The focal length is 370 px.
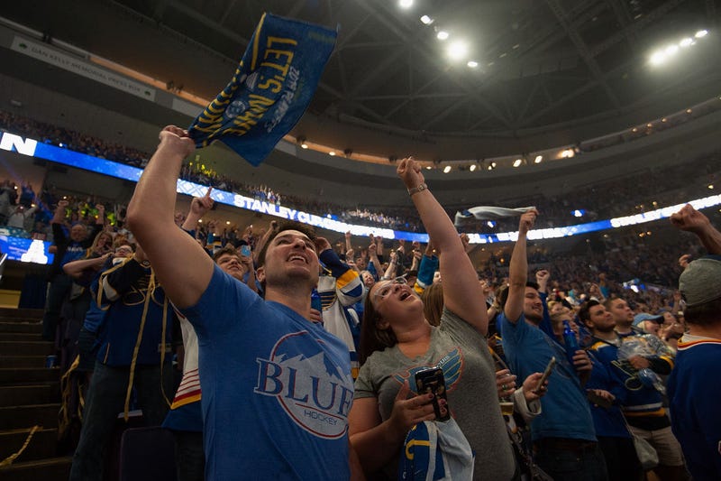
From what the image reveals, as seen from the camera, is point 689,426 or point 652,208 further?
point 652,208

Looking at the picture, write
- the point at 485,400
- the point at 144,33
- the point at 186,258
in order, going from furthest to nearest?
1. the point at 144,33
2. the point at 485,400
3. the point at 186,258

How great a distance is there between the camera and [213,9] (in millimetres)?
13797

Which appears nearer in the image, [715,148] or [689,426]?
[689,426]

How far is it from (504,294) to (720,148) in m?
24.2

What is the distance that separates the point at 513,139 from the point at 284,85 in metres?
23.3

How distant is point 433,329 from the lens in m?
1.64

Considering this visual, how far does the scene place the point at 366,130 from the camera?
20328 millimetres

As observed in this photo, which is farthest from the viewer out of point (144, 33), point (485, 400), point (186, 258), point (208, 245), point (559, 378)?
point (144, 33)

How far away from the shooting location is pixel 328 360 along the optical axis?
118 cm

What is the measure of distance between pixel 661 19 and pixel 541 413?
19688 mm

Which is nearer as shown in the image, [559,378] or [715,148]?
[559,378]

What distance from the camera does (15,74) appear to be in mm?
12117

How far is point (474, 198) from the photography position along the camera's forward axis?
24.2 meters

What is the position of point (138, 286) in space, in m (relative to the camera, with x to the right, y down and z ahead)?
(-1.58, 0.33, 2.60)

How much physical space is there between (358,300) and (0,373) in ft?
11.3

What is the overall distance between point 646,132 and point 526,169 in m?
6.21

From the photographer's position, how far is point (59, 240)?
4.06 meters

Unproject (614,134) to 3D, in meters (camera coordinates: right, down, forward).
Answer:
(14.67, -6.10, 21.22)

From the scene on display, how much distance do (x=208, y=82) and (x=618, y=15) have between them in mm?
16849

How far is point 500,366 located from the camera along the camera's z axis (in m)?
3.34

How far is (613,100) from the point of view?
779 inches

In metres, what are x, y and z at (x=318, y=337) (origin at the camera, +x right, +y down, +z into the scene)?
(-0.14, 0.33, 1.24)
